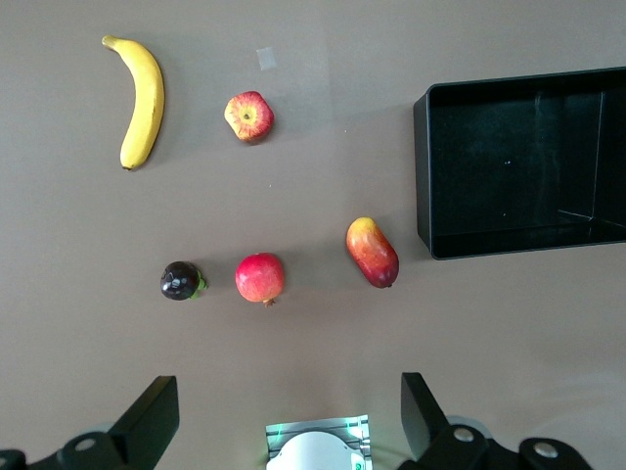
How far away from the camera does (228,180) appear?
60.6cm

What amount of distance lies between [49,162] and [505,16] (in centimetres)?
73.4

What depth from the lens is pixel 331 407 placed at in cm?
70.8

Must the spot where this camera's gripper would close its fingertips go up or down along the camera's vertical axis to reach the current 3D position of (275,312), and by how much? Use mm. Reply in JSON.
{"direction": "down", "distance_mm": 66}

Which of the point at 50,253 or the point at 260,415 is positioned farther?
the point at 260,415

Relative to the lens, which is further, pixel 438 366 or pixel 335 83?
pixel 438 366

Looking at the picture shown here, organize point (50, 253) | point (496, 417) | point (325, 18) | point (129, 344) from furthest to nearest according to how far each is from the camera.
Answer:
point (496, 417), point (129, 344), point (50, 253), point (325, 18)

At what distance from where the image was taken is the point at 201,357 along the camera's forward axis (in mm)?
677

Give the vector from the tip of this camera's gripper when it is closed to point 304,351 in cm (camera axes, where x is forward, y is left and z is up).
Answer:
(51.5, 1.0, -13.8)

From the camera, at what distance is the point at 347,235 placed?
61.1cm

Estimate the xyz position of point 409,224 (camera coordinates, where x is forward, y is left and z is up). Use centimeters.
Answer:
(63.0, -15.5, 2.4)

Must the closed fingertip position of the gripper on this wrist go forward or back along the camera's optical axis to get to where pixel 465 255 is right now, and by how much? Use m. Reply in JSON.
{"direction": "forward", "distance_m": 0.380}

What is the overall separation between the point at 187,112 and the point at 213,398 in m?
0.50

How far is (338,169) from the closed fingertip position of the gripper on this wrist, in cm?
47.7

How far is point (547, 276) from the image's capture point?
658mm

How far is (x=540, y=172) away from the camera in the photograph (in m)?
0.61

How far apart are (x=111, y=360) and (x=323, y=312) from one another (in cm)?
38.9

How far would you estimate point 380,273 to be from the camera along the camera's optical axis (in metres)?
0.60

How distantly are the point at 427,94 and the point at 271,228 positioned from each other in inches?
12.15

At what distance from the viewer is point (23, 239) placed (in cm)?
62.0

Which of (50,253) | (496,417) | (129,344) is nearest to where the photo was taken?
(50,253)

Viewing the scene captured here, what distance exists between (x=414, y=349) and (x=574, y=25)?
0.57m

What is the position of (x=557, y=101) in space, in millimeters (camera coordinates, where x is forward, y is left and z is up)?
(588, -378, 216)

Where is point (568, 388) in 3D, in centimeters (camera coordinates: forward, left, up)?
(71.0, -47.8, -28.2)

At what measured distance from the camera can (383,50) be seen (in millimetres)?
567

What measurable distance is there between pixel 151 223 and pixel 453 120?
0.51 meters

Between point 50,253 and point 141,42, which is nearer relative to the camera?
point 141,42
